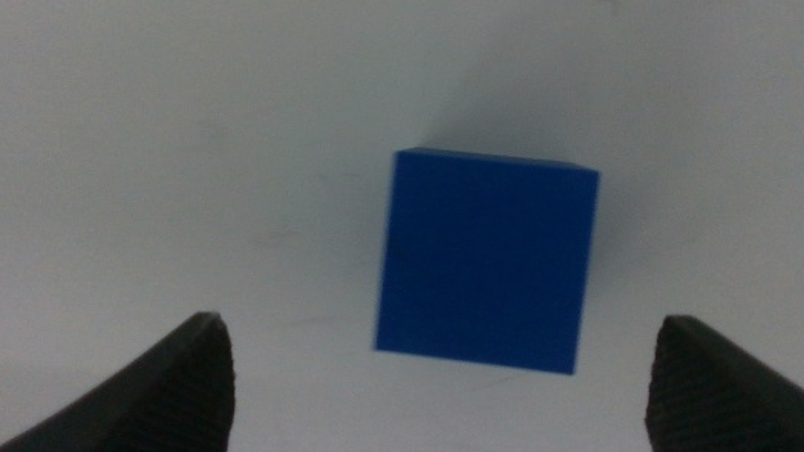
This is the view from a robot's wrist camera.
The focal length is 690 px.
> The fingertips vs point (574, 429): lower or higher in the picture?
higher
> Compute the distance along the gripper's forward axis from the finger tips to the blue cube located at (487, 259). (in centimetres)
4.4
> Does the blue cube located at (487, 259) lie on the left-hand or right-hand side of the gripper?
right
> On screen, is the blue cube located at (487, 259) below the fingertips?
no
